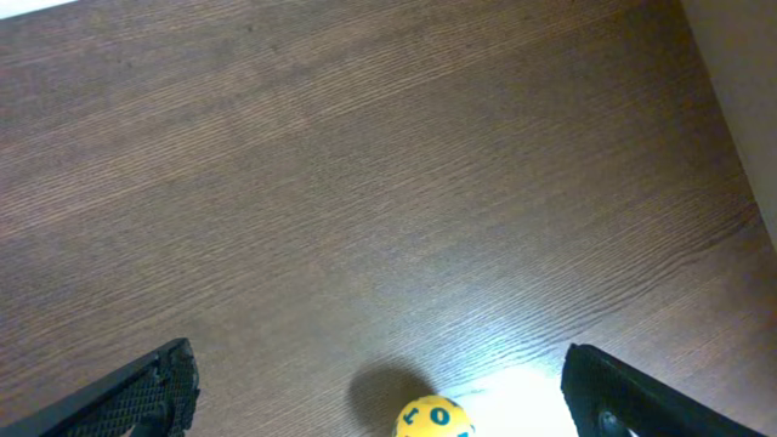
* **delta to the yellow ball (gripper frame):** 3.4 centimetres to the right; 17.9 centimetres down; 12.7 centimetres forward
